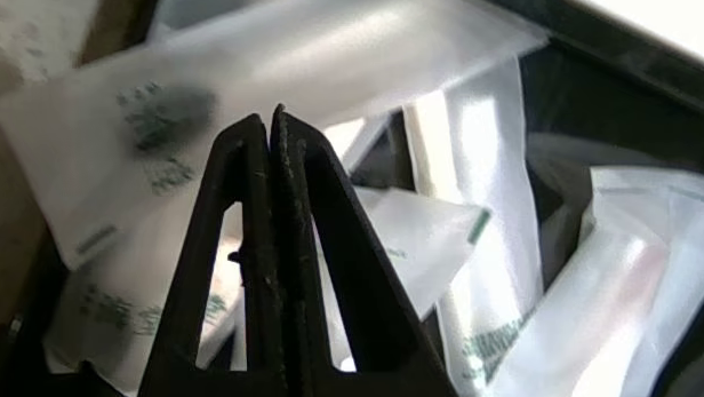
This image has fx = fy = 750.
Prompt: Camera-wise, the surface at <337, 102> or the surface at <524, 80>, which is closer?
a) the surface at <337, 102>
b) the surface at <524, 80>
Response: a

Prompt: Tell me the distance from the viewpoint to the surface at <248, 158>.
a) 0.115 meters
b) 0.061 meters
Response: a

Prompt: How far is the surface at <671, 56> from where the picture was taken?
a) 0.167 meters
b) 0.086 meters
c) 0.044 meters
Response: a

Prompt: what is distance of the surface at <481, 168> to the camera
a) 0.208 meters
b) 0.439 meters
c) 0.639 meters
d) 0.302 meters
Response: a

